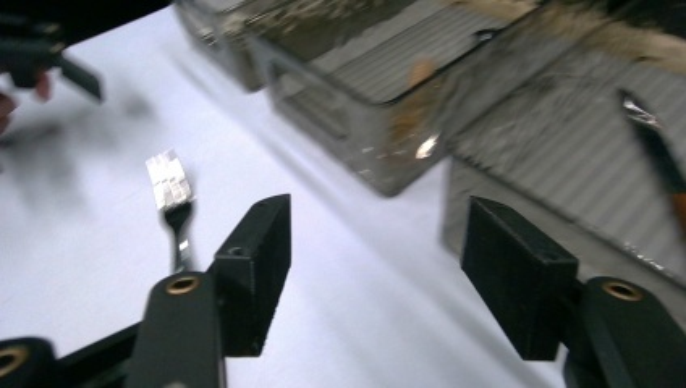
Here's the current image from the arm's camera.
- What is the distance between the camera and pixel (241, 52)? No need to be exact.
- 303 mm.
- Kindly provide the distance between the fork @ (172, 194) and pixel (238, 118). No need to be exact.
- 90 mm.
- Where along the depth axis is the fork @ (172, 194), counting from the camera? No need to be exact.
- 263 mm.
- Kindly provide the distance between pixel (580, 20) and pixel (576, 316). No need to be exact.
- 280 mm.
- Estimate the distance between the camera and pixel (337, 173). No need to be exact.
- 253 mm.
- Quick one: depth of pixel (576, 316)? No need to be exact.
- 64 mm.
